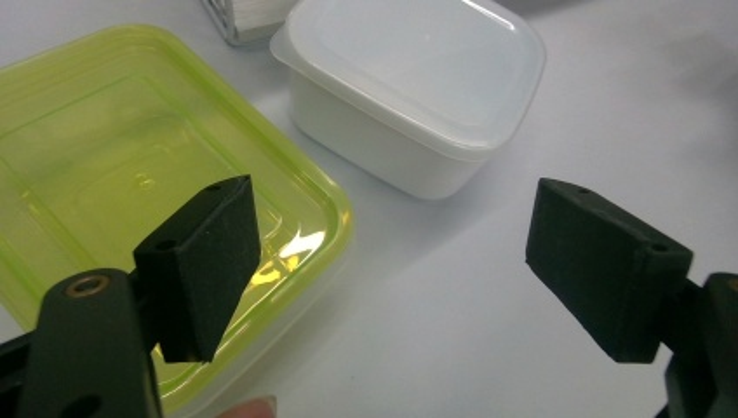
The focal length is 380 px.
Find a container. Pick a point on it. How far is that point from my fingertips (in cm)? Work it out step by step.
Where the fingertips would meet: at (385, 192), depth ≈ 10.8 cm
Container: at (129, 128), depth ≈ 20.6 cm
Ahead = object depth − fingertip depth = 20.6 − 10.8 = 9.8 cm
Right of the fingertips ≈ -13.6 cm
Down from the fingertips ≈ -4.0 cm
Distance = √(ahead² + right² + down²) = √(9.8² + (-13.6)² + (-4.0)²) = 17.2 cm
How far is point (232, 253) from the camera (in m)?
0.089
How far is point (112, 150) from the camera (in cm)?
19.8
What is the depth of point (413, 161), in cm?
19.1
